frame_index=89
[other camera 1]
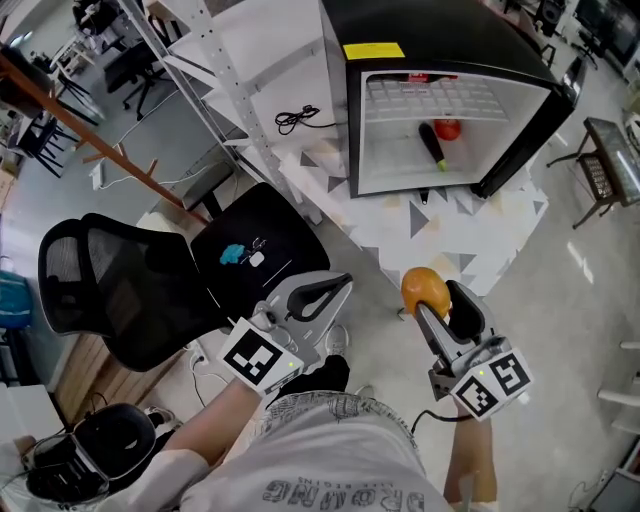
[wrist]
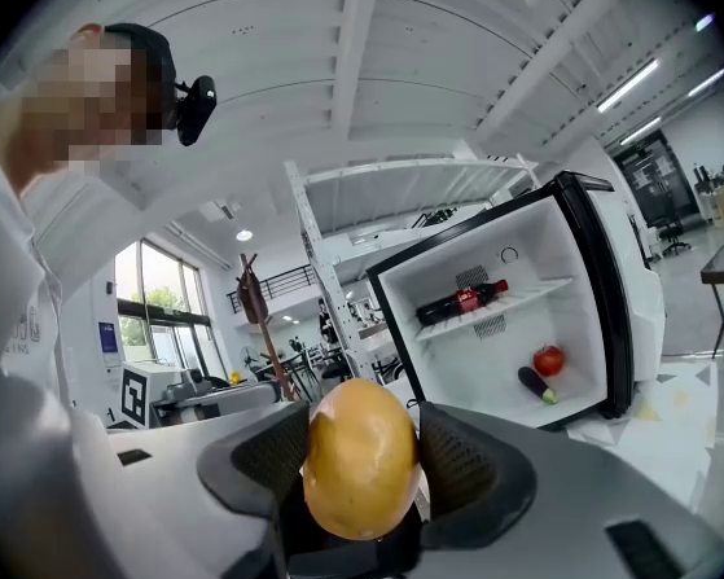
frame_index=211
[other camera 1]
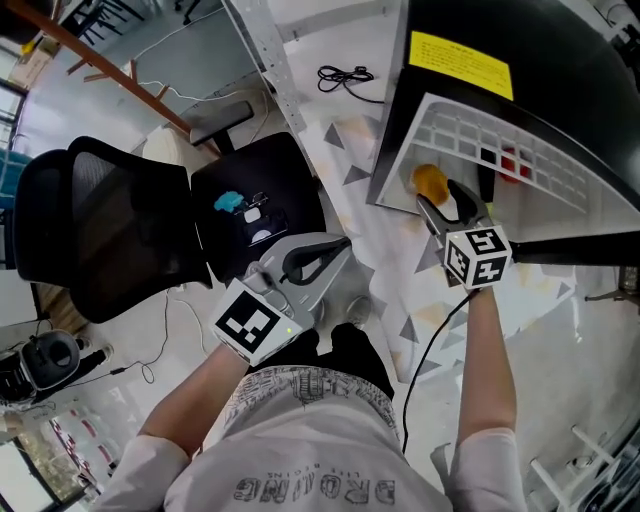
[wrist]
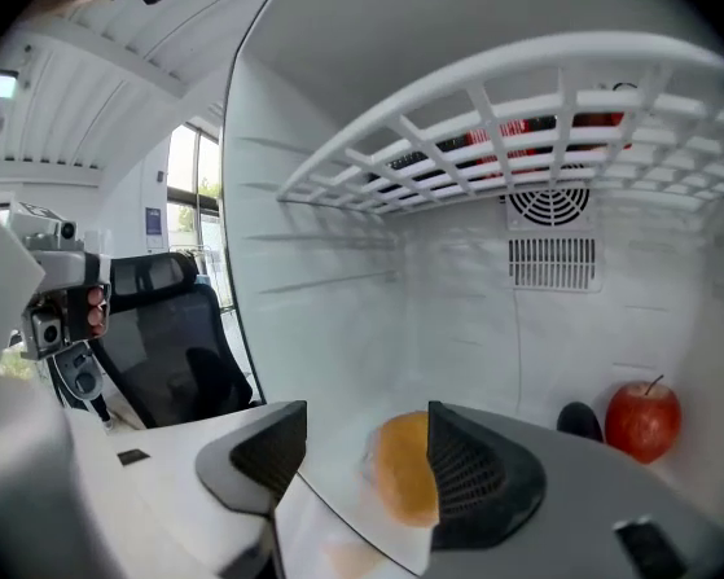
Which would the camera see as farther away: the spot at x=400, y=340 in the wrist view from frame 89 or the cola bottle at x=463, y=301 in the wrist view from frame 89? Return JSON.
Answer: {"value": "cola bottle at x=463, y=301 in the wrist view from frame 89"}
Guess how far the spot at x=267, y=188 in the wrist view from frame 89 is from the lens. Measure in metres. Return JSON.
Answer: {"value_m": 4.050}
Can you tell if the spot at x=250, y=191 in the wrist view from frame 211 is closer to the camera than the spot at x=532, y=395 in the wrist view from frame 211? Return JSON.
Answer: {"value": true}
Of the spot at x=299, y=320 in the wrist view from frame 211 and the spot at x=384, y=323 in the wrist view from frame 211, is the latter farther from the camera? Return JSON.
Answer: {"value": true}
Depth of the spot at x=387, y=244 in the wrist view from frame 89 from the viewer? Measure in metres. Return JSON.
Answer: {"value_m": 0.820}
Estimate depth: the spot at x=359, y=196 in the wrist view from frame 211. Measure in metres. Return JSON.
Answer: {"value_m": 0.163}
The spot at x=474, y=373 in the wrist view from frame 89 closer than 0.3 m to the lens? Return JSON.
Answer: {"value": false}
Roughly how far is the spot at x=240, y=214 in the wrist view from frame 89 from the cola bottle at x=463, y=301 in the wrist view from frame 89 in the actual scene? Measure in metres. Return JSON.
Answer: {"value_m": 5.617}
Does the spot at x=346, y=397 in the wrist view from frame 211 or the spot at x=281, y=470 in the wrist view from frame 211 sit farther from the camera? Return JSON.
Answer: {"value": "spot at x=346, y=397 in the wrist view from frame 211"}
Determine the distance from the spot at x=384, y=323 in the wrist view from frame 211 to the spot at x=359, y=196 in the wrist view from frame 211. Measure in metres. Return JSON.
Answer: {"value_m": 0.150}
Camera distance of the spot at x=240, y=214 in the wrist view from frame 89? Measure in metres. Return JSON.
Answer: {"value_m": 4.473}
